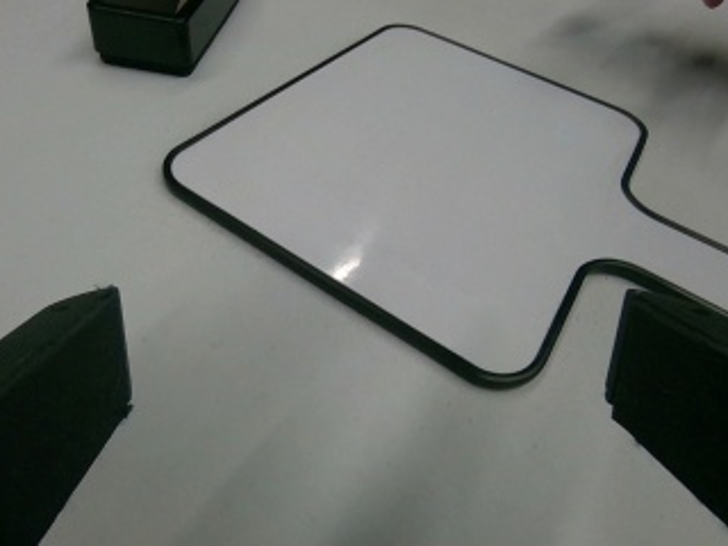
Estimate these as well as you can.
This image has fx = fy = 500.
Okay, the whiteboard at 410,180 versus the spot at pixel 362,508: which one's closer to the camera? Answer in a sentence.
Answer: Depth-wise, of the whiteboard at 410,180 and the spot at pixel 362,508, the nearer is the spot at pixel 362,508.
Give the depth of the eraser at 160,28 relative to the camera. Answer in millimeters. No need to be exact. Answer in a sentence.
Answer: Along the camera's viewing axis, the eraser at 160,28 is 227 mm out.
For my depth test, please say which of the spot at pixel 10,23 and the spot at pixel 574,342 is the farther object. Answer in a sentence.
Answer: Ranking the spot at pixel 10,23 and the spot at pixel 574,342 by depth, the farther comes out as the spot at pixel 10,23.
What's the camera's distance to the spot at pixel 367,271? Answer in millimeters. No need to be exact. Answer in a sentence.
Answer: From the lens, the spot at pixel 367,271 is about 179 mm away.
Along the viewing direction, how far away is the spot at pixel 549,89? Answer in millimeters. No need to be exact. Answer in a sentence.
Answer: Along the camera's viewing axis, the spot at pixel 549,89 is 292 mm out.
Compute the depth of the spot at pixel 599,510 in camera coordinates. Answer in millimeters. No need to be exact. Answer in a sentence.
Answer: The camera is separated from the spot at pixel 599,510 by 142 mm.
